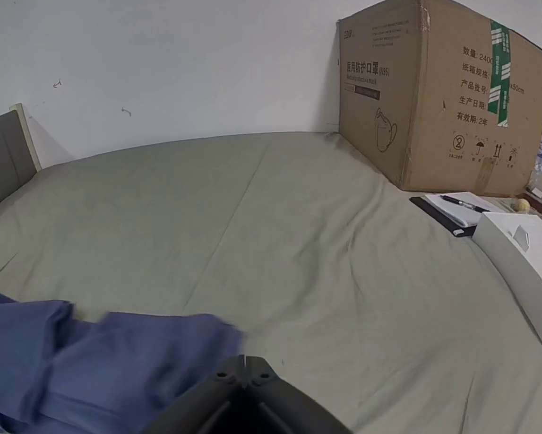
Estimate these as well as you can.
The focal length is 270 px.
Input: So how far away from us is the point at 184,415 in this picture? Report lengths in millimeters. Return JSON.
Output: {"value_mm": 59}
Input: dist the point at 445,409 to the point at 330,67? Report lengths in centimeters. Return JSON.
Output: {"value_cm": 116.2}
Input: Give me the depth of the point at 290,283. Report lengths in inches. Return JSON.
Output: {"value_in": 14.2}
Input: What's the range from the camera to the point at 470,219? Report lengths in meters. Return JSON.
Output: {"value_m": 0.483}
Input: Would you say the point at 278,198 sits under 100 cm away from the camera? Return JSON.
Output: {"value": true}
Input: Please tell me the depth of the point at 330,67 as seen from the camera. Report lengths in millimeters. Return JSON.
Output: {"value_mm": 1017}
